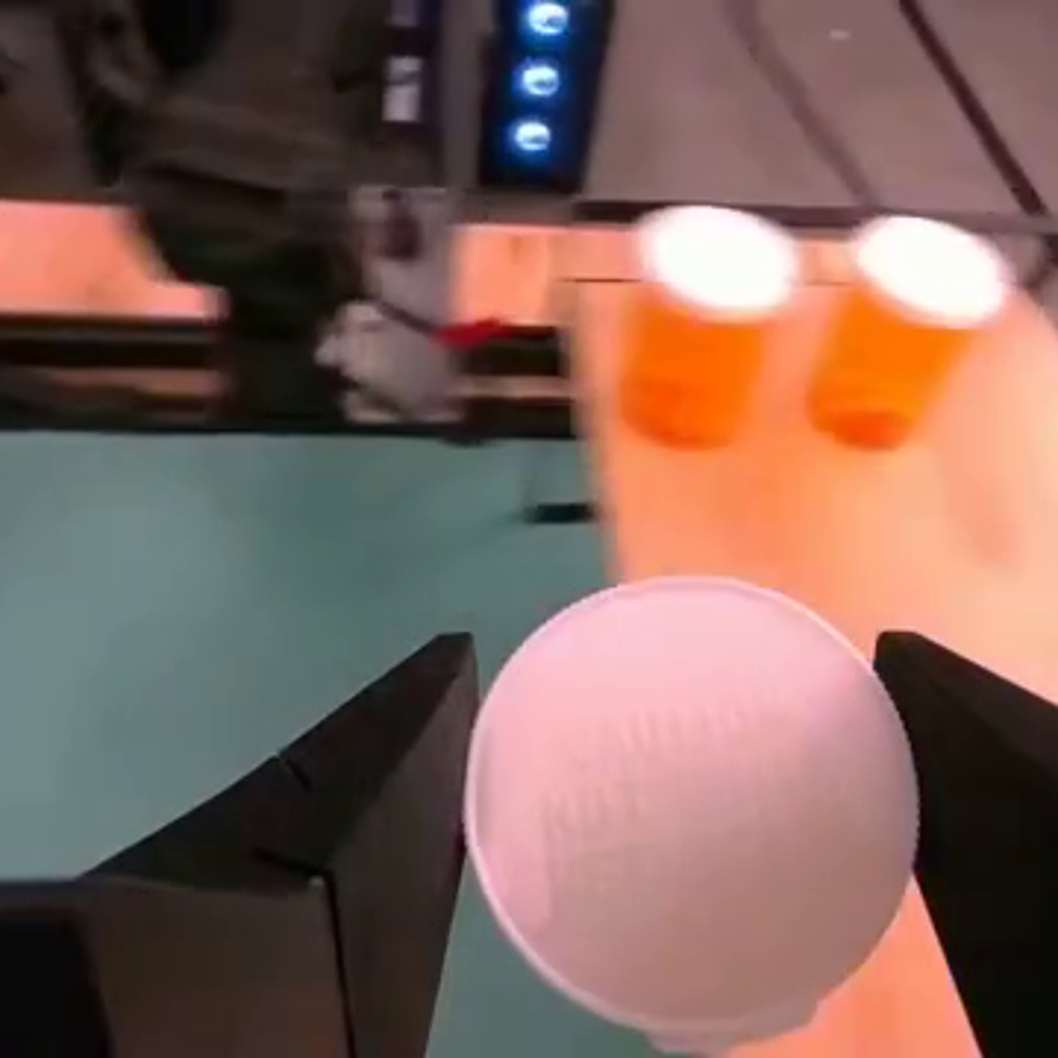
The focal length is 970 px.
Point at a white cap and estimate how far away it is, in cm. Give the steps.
Position in the image: (689, 794)
Endpoints: (536, 967), (846, 641)
Apparent size = sqrt((846 - 536)**2 + (967 - 641)**2) = 450 px
Actual size ~ 4.3 cm
Depth = focal length * actual size / apparent size = 970 * 4.3 / 450 = 9.3 cm
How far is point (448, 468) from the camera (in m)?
0.472
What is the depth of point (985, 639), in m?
0.282
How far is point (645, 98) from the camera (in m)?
2.235
